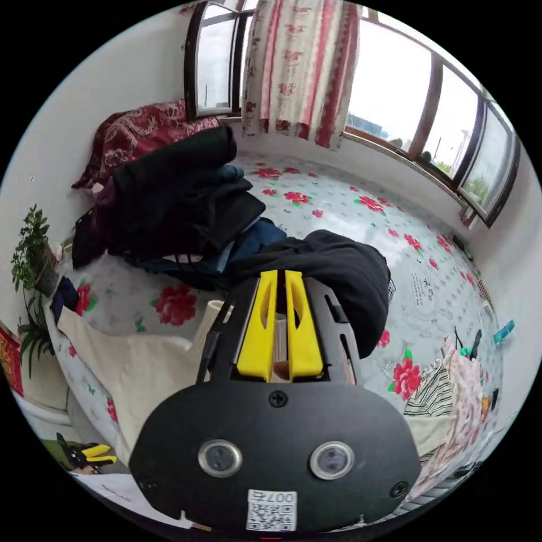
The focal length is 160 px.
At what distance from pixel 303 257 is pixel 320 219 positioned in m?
0.71

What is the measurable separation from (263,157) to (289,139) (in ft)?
1.25

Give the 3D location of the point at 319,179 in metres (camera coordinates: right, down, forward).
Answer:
(0.453, -0.925, 1.310)

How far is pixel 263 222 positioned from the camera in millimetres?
478

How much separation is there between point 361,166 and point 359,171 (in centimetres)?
6.9

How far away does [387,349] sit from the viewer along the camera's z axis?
0.50 metres

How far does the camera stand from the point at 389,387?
408 millimetres

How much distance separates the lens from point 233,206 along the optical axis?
437 millimetres

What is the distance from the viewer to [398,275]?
0.72 metres

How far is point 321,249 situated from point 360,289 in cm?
11.7

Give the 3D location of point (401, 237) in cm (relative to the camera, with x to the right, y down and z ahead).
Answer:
(98.1, -29.9, 94.8)

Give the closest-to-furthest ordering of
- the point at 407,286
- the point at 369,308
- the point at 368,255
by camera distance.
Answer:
1. the point at 369,308
2. the point at 368,255
3. the point at 407,286

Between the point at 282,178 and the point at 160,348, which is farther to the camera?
the point at 282,178

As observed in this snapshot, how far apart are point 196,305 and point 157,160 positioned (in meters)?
0.49

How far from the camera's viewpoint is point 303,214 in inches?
36.66

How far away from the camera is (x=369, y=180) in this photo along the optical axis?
1399 mm

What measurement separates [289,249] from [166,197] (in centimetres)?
32.1

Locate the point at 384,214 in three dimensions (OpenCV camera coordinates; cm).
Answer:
(96.0, -53.0, 109.9)

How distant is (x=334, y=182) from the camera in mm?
1329

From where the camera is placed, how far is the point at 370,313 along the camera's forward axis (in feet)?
0.85

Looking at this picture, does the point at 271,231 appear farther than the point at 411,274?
No

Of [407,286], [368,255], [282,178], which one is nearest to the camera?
[368,255]

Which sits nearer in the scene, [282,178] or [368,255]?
[368,255]
